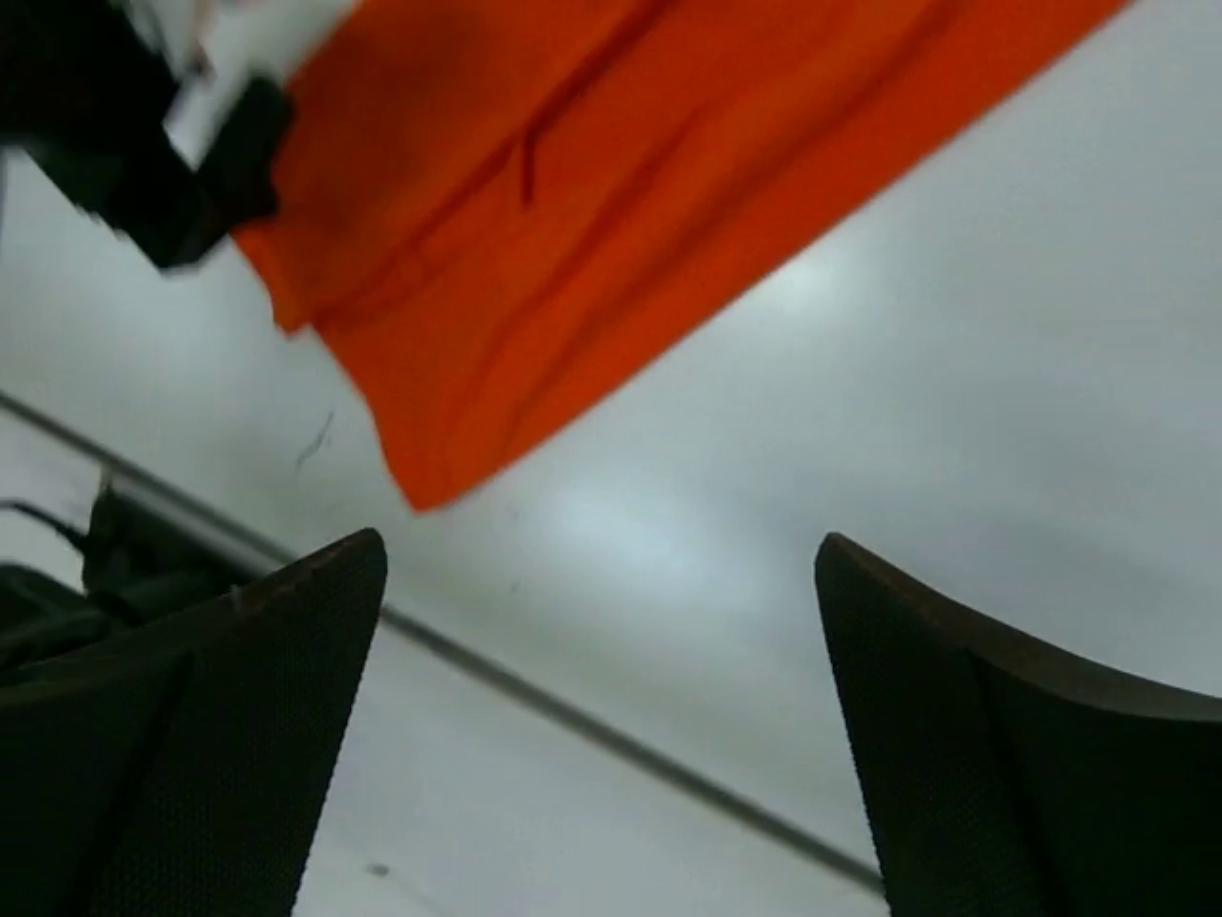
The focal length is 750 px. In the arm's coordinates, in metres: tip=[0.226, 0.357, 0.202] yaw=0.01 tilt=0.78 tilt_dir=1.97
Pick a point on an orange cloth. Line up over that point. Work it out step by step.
Orange cloth: at (531, 186)
Spot straight below the gripper: (772, 429)
Offset right in the picture: about -0.111 m
Offset up in the picture: about 0.107 m
Picture right, in the arm's axes = (cos(yaw), sin(yaw)) = (cos(0.01), sin(0.01)) = (1.000, 0.010)
Picture up, in the arm's axes = (-sin(yaw), cos(yaw)) = (-0.010, 1.000)
Move = offset right * picture right + offset up * picture up = -0.111 * (1.000, 0.010) + 0.107 * (-0.010, 1.000) = (-0.112, 0.106) m
Goal = tip + move = (0.226, 0.357) + (-0.112, 0.106) = (0.114, 0.463) m
Distance to move = sqrt((-0.112)^2 + 0.106^2) = 0.154 m
Lined up before the move (within 0.02 m)? 0.154 >= 0.02, so no
